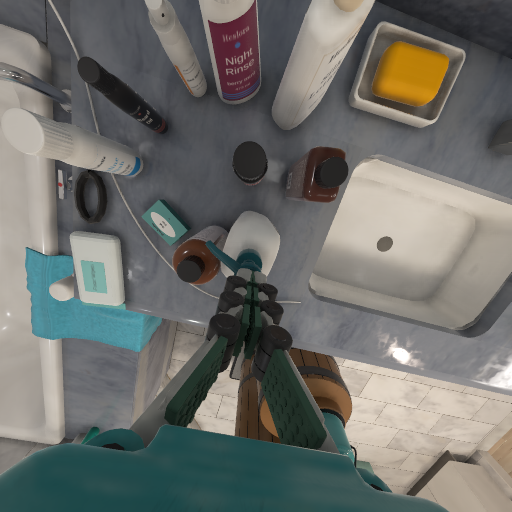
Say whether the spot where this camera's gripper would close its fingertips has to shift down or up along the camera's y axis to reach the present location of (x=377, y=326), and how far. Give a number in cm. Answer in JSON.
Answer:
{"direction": "down", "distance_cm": 14.8}

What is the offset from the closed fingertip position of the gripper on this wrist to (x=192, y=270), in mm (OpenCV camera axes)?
(-72, -10, 78)

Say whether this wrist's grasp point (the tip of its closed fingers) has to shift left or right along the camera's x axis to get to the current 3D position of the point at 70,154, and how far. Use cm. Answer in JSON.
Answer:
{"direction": "left", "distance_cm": 21.1}

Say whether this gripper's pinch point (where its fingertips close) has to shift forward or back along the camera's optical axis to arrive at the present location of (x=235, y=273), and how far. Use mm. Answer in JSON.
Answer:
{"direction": "forward", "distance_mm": 21}

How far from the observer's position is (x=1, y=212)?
1.005 m

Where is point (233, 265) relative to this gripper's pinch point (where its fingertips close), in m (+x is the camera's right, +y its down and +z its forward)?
(-0.015, -0.019, 0.019)

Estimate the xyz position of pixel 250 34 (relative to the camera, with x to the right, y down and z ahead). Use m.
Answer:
(-0.006, -0.238, 0.198)

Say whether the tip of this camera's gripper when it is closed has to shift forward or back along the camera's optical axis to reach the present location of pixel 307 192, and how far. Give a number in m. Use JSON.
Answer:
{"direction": "forward", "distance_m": 0.076}

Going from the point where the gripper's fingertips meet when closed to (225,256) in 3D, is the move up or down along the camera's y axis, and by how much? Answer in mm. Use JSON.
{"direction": "up", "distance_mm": 27}

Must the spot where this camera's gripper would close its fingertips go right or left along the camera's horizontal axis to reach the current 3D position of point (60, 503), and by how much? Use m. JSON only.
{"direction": "left", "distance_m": 0.020}

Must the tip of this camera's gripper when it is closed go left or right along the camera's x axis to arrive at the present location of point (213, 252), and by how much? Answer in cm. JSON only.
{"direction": "left", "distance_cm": 3.2}

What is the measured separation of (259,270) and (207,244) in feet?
0.172

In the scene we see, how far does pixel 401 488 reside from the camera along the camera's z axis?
2.193 meters

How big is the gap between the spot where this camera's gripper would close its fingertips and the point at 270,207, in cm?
25.9

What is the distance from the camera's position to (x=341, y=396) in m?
0.691

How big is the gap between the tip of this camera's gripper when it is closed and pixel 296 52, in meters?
0.242

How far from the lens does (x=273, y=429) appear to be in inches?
29.24

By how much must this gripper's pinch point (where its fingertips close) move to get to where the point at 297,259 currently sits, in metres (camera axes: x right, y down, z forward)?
(0.096, -0.020, 0.258)
